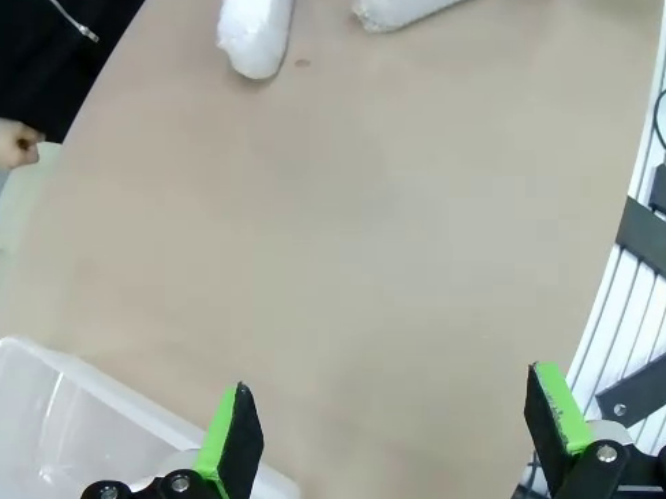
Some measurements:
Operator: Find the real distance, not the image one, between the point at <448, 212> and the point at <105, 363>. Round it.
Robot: 0.38 m
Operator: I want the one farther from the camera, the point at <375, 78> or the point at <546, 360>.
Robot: the point at <375, 78>
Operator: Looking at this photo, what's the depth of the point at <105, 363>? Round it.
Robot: 0.47 m
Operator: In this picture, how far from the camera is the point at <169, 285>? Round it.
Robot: 0.47 m
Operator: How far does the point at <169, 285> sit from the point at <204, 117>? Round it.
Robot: 0.18 m
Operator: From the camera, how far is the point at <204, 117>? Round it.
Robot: 0.50 m
